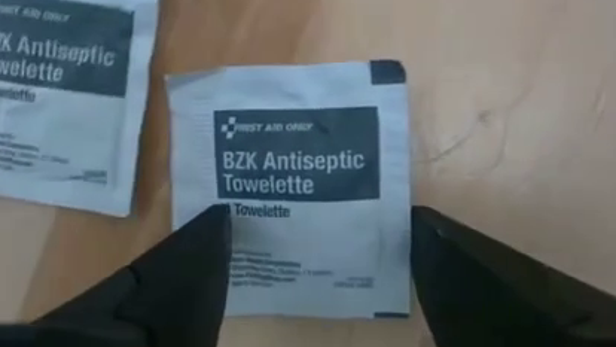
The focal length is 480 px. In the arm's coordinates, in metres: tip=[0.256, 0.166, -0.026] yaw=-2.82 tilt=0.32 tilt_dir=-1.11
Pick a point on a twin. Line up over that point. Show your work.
Twin: at (42, 81)
Spot straight below the gripper: (320, 224)
Error right in the image: about -0.058 m
Error up in the image: about 0.031 m
Image right, in the arm's axes = (cos(yaw), sin(yaw)) = (cos(-2.82), sin(-2.82)) = (-0.949, -0.316)
Image up, in the arm's axes = (-sin(yaw), cos(yaw)) = (0.316, -0.949)
Move = error right * image right + error up * image up = -0.058 * (-0.949, -0.316) + 0.031 * (0.316, -0.949) = (0.065, -0.011) m
Goal = tip + move = (0.256, 0.166) + (0.065, -0.011) = (0.321, 0.155) m
Length of the move = sqrt(0.065^2 + (-0.011)^2) = 0.066 m
Lined up to begin with (within 0.02 m)? 0.066 >= 0.02, so no
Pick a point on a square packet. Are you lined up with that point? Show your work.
Square packet: at (296, 183)
Spot straight below the gripper: (320, 224)
Error right in the image: about -0.005 m
Error up in the image: about 0.010 m
Image right, in the arm's axes = (cos(yaw), sin(yaw)) = (cos(-2.82), sin(-2.82)) = (-0.949, -0.316)
Image up, in the arm's axes = (-sin(yaw), cos(yaw)) = (0.316, -0.949)
Move = error right * image right + error up * image up = -0.005 * (-0.949, -0.316) + 0.010 * (0.316, -0.949) = (0.008, -0.008) m
Goal = tip + move = (0.256, 0.166) + (0.008, -0.008) = (0.264, 0.158) m
Length of the move = sqrt(0.008^2 + (-0.008)^2) = 0.011 m
Lined up (within 0.02 m)? 0.011 < 0.02, so yes
